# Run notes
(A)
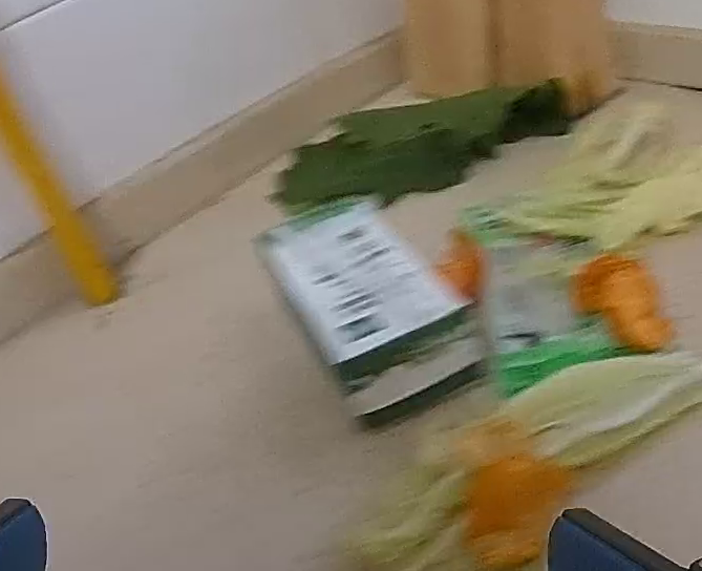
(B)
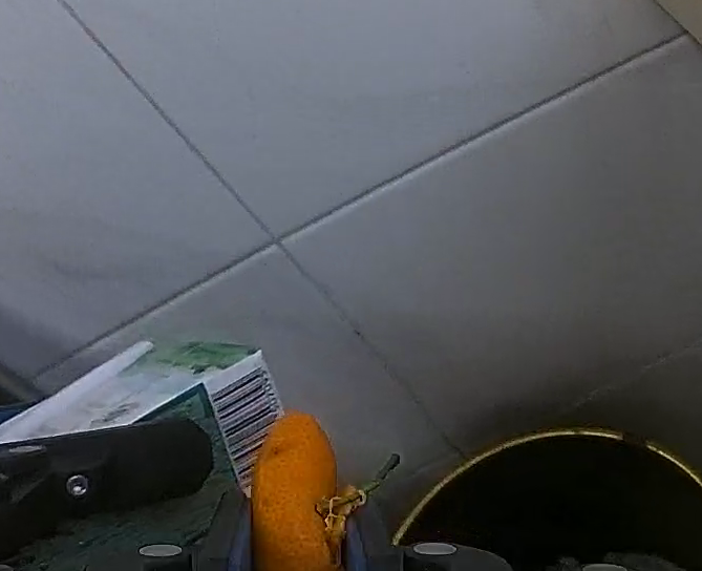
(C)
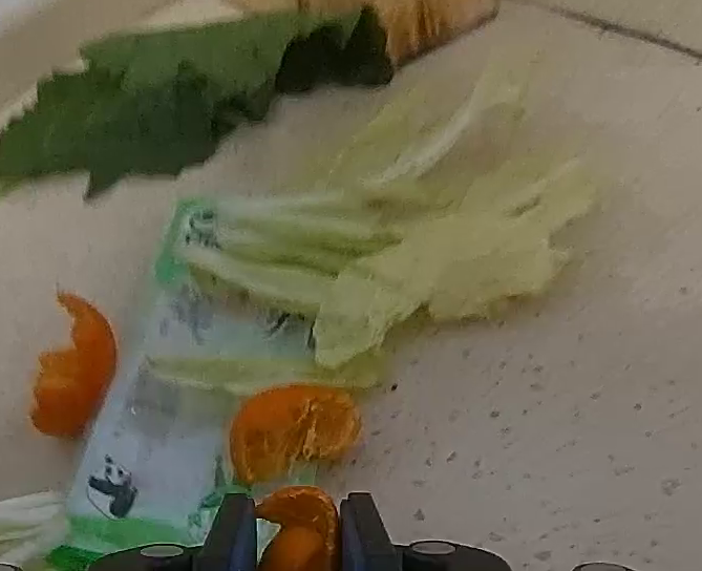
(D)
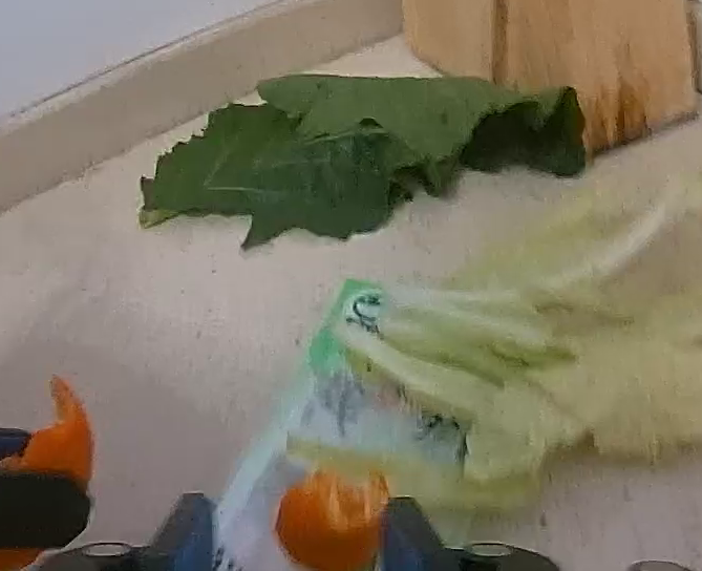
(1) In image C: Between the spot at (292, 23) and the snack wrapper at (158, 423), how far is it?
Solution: 18.6 centimeters
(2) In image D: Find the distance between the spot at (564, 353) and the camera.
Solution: 22.3 centimeters
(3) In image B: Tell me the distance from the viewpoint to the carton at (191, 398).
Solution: 18.9 centimeters
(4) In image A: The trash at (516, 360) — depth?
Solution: 31.4 centimeters
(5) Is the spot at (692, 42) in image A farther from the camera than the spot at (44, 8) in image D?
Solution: yes
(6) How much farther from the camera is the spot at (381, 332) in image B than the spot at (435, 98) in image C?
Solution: 10.8 centimeters
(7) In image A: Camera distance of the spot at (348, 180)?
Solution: 49.1 centimeters
